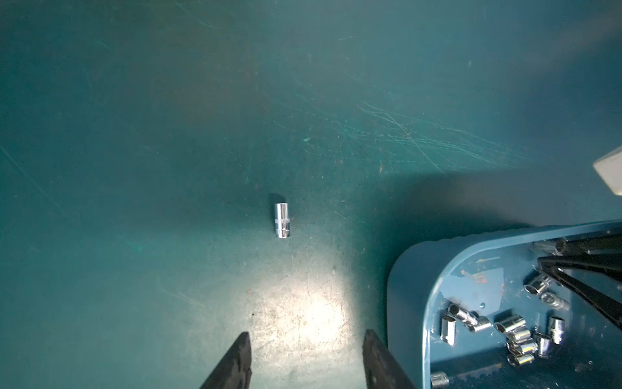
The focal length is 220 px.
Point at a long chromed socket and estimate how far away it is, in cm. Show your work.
Pixel: (282, 209)
Endpoints: (282, 203), (282, 238)
Size in the image = 238 - 203 = 35 px
True size ≈ 2.5 cm
Distance = focal length * true size / size in the image = 220 * 2.5 / 35 = 15.7 cm
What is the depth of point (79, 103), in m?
0.144
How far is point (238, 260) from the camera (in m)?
0.171
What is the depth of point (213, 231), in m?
0.165
